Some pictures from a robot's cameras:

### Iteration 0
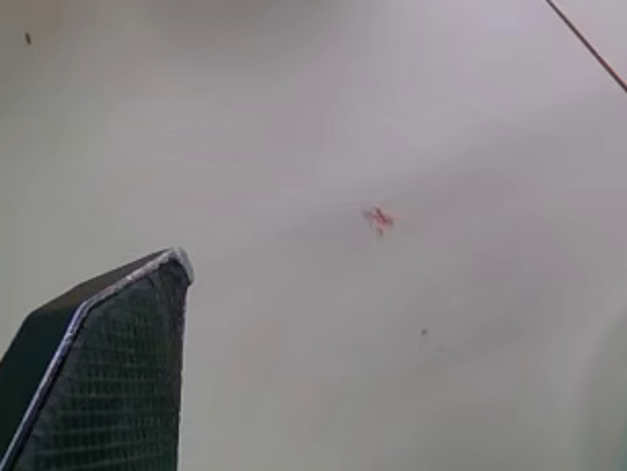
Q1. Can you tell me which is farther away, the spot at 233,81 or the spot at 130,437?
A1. The spot at 233,81

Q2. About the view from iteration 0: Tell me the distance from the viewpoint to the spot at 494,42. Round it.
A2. ~36 cm


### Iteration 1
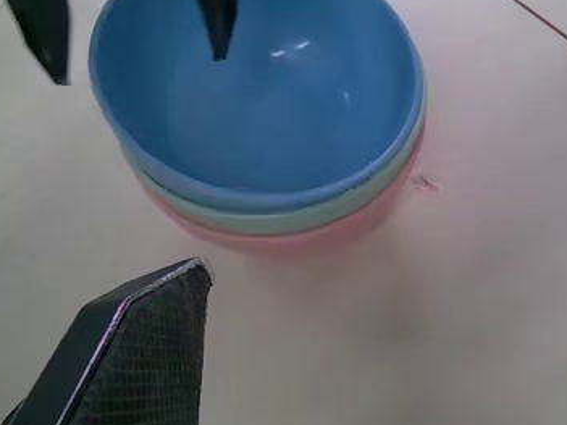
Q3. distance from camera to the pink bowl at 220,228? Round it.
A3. ~24 cm

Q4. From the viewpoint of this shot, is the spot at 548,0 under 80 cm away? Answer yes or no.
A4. Yes

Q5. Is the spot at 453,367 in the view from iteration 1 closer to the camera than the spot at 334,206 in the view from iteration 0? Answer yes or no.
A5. Yes

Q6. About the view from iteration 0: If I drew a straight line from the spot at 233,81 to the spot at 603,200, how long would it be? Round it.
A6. ~16 cm

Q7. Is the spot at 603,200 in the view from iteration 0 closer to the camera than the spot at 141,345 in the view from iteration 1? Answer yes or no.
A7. No

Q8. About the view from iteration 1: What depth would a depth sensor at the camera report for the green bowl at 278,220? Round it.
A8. ~23 cm

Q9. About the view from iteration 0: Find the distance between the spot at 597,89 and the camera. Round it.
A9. ~35 cm

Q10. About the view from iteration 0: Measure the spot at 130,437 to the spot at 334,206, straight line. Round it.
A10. ~23 cm

